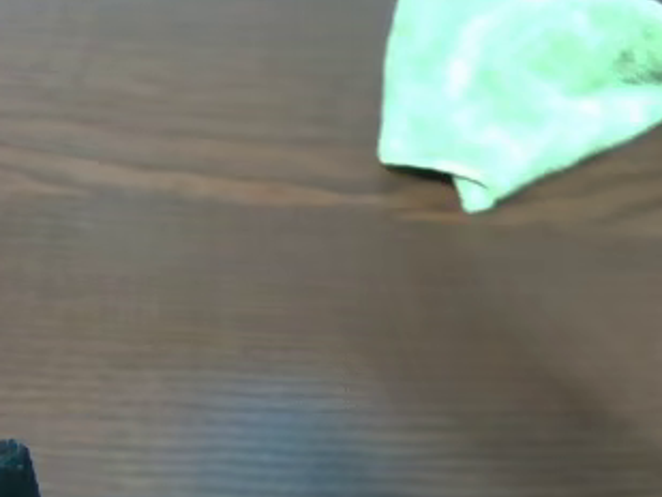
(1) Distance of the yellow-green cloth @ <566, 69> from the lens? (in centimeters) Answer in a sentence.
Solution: Looking through the camera, the yellow-green cloth @ <566, 69> is about 33.6 cm away.
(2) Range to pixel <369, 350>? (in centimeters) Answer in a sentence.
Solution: Seen from the camera, pixel <369, 350> lies at a depth of 26.9 cm.
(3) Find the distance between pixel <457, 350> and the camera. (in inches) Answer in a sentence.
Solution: Relative to the camera, pixel <457, 350> sits at a depth of 10.7 in.
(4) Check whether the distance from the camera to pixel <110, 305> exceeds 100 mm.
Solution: yes
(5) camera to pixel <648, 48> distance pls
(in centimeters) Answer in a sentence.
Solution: The distance from the camera to pixel <648, 48> is 33.7 cm.
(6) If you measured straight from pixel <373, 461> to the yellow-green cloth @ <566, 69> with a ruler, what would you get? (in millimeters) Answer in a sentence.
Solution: The real-world distance between pixel <373, 461> and the yellow-green cloth @ <566, 69> is approximately 214 mm.
